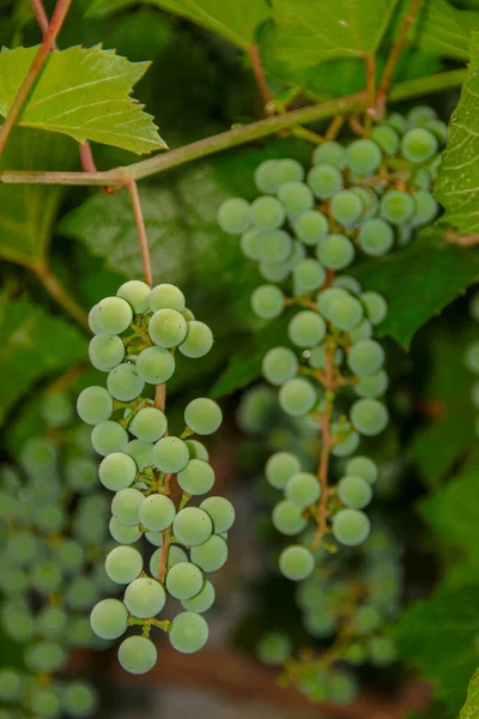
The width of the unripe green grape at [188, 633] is 0.011 m.
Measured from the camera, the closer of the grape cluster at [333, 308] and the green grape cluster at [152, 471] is the green grape cluster.
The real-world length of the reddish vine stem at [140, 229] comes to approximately 0.032 m.
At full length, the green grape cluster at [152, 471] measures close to 0.104 m.
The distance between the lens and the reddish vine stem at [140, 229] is 0.393 m.
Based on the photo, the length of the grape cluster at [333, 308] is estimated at 0.150 m.
